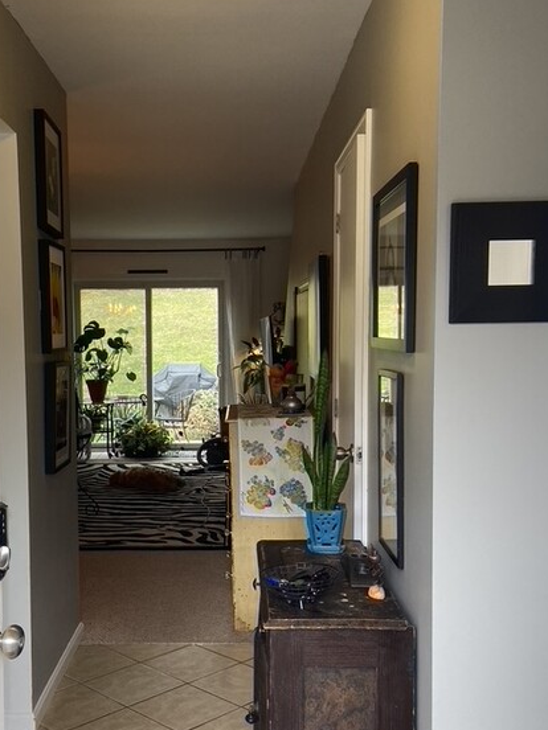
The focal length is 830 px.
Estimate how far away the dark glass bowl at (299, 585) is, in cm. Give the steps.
Edge pixels: (260, 584), (333, 584)
Real size ≈ 18.6 cm
Size in the image = 333 − 260 = 73 px
Distance from the camera = focal length × real size / size in the image = 830 × 18.6 / 73 = 211.5 cm
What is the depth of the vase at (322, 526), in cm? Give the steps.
Edge pixels: (338, 504), (338, 555)
Real size ≈ 15.1 cm
Size in the image = 555 − 504 = 51 px
Distance from the camera = focal length × real size / size in the image = 830 × 15.1 / 51 = 245.7 cm
